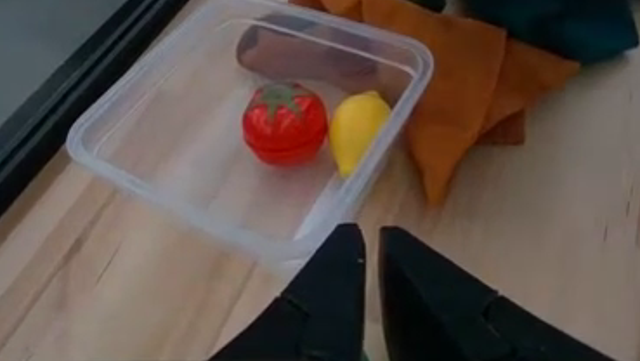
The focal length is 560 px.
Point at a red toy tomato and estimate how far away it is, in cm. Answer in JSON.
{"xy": [287, 115], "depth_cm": 34.2}
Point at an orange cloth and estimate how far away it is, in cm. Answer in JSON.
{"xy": [495, 73], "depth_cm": 35.2}
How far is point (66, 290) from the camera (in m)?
0.335
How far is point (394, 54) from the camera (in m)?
0.352
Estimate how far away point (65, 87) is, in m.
0.428
